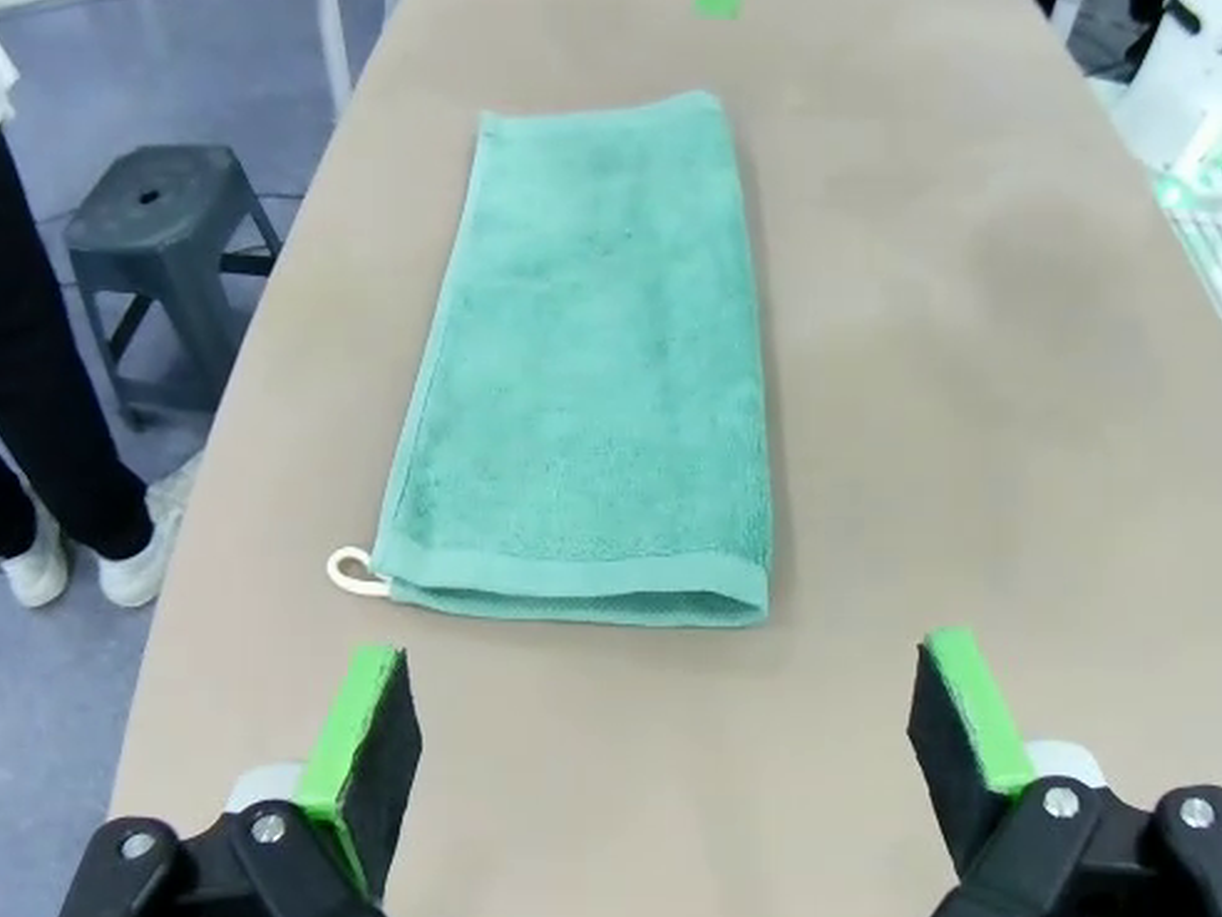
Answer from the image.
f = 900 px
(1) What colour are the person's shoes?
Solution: white
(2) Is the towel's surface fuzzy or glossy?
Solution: fuzzy
(3) How far is the towel at pixel [594, 386] away from the stool at pixel [172, 224]? No need to be exact. Reply in plain English.
Solution: approx 1068 mm
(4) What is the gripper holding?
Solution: nothing
(5) What's the minimum gripper opening that fits around the towel at pixel [594, 386]? No need to be exact. Reply in plain English.
Solution: 172 mm
